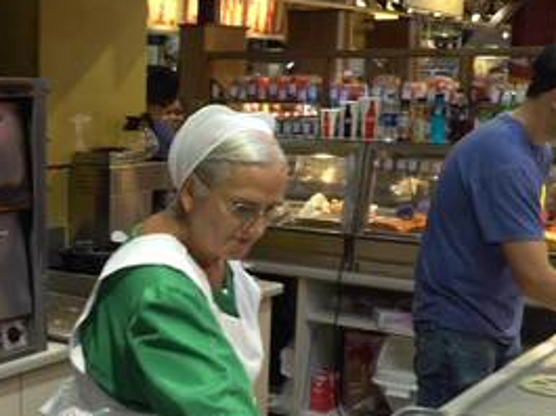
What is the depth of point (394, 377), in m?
4.793
